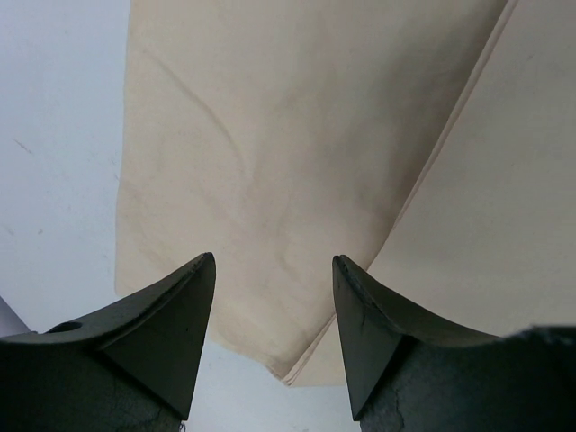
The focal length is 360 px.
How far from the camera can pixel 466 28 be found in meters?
0.18

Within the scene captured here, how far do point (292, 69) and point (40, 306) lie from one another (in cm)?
39.1

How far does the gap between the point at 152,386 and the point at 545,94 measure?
8.54 inches

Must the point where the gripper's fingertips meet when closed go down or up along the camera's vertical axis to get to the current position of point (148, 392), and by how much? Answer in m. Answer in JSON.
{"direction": "down", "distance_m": 0.022}

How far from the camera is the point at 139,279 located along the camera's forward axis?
0.33 meters

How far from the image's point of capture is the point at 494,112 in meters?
0.19

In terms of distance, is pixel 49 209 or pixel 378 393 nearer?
pixel 378 393

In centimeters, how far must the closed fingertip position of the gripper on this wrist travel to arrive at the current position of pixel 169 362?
6.5

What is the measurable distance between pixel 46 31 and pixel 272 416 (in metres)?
0.39

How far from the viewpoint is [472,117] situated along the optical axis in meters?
0.19

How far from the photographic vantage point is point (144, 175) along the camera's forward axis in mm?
275

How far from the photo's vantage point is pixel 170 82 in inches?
9.22

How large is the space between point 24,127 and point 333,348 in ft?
1.04

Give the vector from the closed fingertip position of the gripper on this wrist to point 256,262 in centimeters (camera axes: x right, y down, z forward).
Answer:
(-1.9, 1.7, 13.3)

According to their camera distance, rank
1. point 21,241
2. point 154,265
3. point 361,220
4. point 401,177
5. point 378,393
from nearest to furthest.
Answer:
point 378,393 < point 401,177 < point 361,220 < point 154,265 < point 21,241

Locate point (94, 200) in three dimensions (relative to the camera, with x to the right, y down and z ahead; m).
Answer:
(-0.165, -0.017, 0.302)

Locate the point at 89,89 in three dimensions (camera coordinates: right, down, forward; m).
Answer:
(-0.143, -0.095, 0.254)

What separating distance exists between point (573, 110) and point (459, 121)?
5.3cm

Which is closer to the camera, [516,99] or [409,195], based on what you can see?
[516,99]

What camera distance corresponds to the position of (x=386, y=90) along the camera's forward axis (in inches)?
7.90

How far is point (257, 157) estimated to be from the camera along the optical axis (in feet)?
0.79

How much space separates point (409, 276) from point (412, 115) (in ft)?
0.36

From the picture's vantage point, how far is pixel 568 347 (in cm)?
3.2

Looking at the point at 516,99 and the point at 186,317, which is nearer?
the point at 186,317

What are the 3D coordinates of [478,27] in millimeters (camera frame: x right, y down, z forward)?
(97, -97, 176)

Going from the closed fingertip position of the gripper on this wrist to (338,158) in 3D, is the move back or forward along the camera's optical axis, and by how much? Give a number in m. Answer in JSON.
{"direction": "forward", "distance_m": 0.077}

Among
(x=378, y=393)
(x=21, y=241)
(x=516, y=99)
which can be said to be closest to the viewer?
(x=378, y=393)
